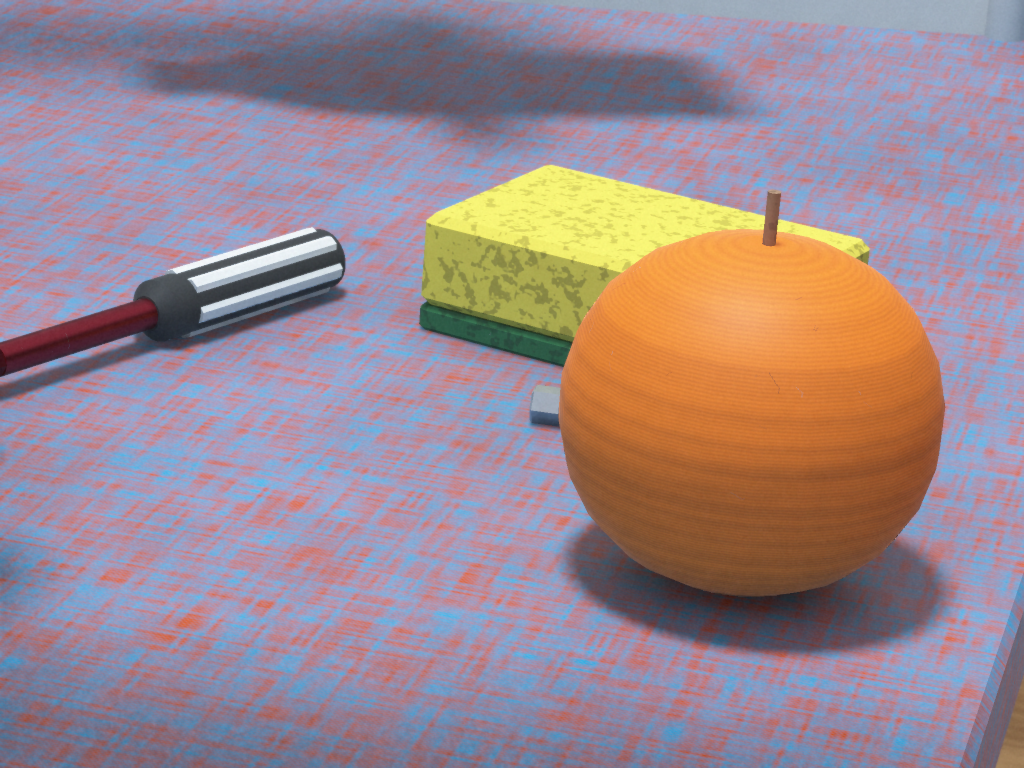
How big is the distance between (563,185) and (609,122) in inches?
6.22

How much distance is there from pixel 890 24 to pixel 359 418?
40.6cm

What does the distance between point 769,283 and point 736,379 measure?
21 mm

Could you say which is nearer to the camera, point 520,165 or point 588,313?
point 588,313

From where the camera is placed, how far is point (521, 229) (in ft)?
2.421

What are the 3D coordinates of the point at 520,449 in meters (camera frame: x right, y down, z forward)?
(0.002, 0.014, 0.688)

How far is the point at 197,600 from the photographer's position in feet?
1.986

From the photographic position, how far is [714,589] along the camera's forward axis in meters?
0.612

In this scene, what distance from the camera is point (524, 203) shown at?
2.481ft

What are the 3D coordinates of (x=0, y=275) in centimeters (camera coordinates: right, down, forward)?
(-11.9, -2.5, 76.6)

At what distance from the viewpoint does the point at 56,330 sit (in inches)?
27.66

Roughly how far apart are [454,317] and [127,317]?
76 millimetres

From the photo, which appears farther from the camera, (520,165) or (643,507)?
(520,165)

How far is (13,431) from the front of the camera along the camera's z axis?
0.676m

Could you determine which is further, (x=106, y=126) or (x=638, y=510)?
(x=106, y=126)

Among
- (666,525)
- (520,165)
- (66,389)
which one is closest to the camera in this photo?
(666,525)

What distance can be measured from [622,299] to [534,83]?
0.359m

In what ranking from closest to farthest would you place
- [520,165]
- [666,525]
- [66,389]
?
[666,525] → [66,389] → [520,165]

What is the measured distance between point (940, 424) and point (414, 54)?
398 millimetres

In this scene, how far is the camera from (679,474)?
1.945 feet

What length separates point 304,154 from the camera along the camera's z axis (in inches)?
34.46

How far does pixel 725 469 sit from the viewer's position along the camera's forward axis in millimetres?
590

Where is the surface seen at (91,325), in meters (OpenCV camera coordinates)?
(-0.090, -0.013, 0.709)
